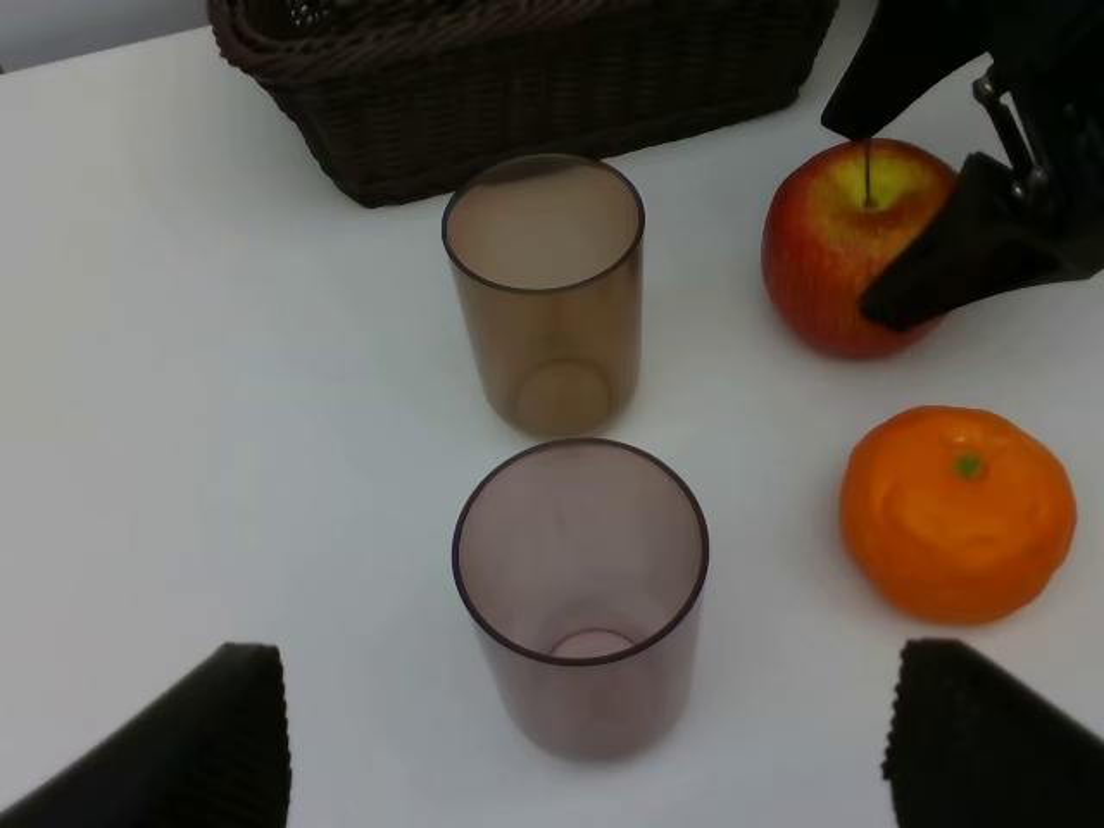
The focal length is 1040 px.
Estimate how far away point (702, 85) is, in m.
0.500
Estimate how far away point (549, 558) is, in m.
0.337
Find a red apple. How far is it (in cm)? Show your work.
Pixel: (847, 261)
Edges: (837, 358), (868, 142)
Apparent span = √((868 - 837)² + (358 - 142)²) = 218 px
True span ≈ 8.4 cm
Distance = focal length × true span / apparent span = 1040 × 8.4 / 218 = 40.1 cm
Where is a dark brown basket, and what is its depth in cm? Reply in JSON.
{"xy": [518, 85], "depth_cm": 46.2}
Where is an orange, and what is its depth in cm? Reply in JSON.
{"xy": [956, 513], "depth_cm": 33.0}
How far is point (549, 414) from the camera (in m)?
0.402
